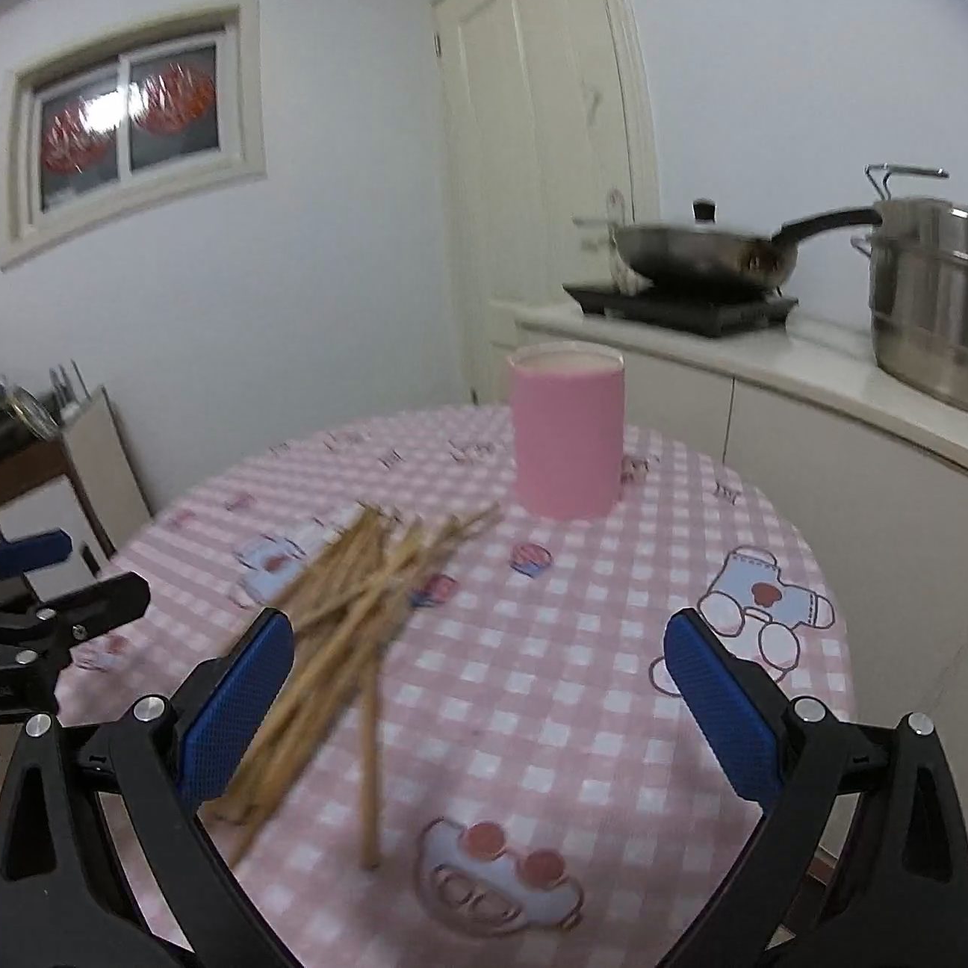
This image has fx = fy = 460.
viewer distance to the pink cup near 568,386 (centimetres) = 28
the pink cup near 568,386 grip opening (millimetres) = 74
